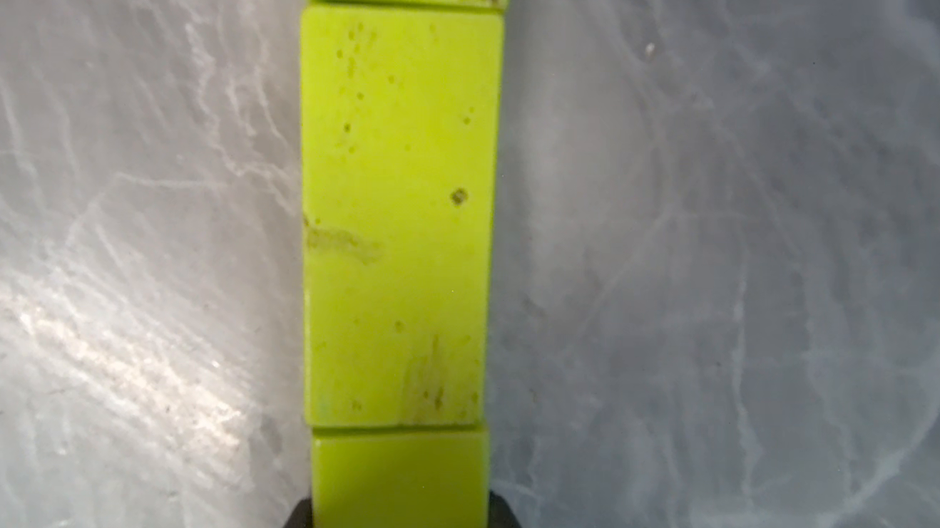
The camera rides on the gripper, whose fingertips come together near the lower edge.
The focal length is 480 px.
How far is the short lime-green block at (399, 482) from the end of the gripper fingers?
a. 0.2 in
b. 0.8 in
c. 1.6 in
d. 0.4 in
b.
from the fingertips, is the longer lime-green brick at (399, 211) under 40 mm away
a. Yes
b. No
b.
